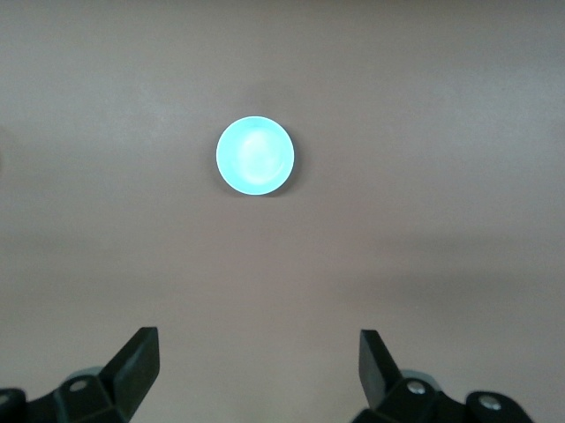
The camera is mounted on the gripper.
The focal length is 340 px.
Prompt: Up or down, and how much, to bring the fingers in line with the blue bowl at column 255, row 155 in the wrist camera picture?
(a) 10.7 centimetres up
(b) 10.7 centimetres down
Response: (a)

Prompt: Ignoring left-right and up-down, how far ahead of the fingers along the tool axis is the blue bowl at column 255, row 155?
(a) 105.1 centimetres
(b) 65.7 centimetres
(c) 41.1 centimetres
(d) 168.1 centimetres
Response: (c)

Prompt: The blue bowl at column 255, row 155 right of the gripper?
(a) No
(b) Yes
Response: (a)

